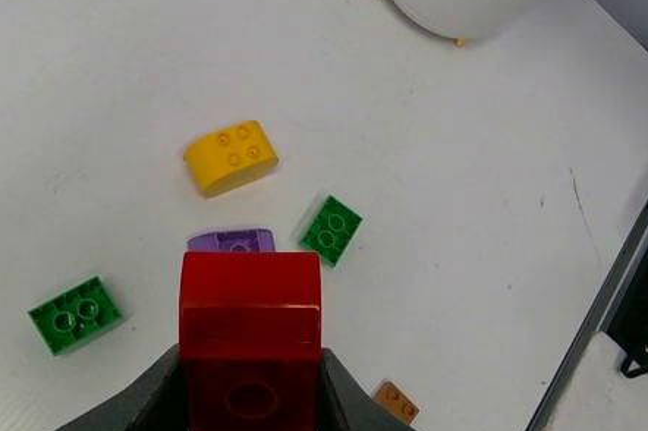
### For an observer way out past the red lego seen at column 249, row 305 and the purple brick seen at column 258, row 239, facing the camera, which would be the background object, the red lego seen at column 249, row 305 or the purple brick seen at column 258, row 239?
the red lego

### If each object's y is its pixel distance from the top edge of the image, which is farther from zero, the yellow brick seen at column 236, row 156 or the purple brick seen at column 258, row 239?
the purple brick

### For which would a laser rangefinder at the camera measure a shorter light flight time: the purple brick seen at column 258, row 239 or the red lego seen at column 249, row 305?
the red lego

